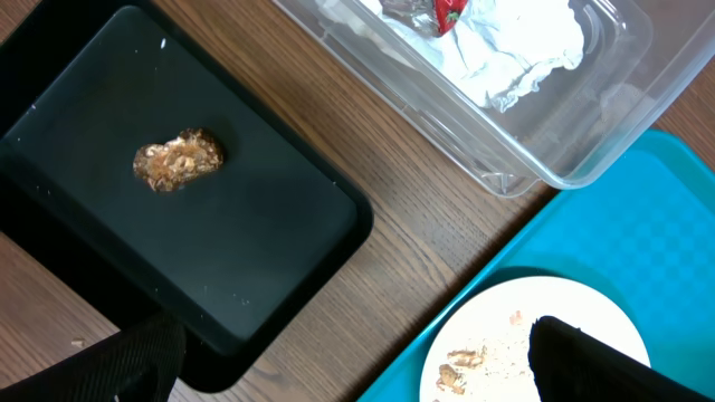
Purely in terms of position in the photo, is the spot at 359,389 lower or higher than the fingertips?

In the photo, the spot at 359,389 appears lower than the fingertips.

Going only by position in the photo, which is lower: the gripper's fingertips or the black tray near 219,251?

The gripper's fingertips are lower in the photo.

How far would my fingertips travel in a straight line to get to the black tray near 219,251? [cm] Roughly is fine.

The black tray near 219,251 is 23 centimetres away.

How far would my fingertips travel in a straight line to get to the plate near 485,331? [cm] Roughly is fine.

The plate near 485,331 is 24 centimetres away.

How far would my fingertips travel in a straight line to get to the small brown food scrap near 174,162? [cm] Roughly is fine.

The small brown food scrap near 174,162 is 23 centimetres away.

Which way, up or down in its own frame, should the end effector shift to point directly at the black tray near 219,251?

In gripper coordinates, pointing straight at the black tray near 219,251 requires the gripper to move down.

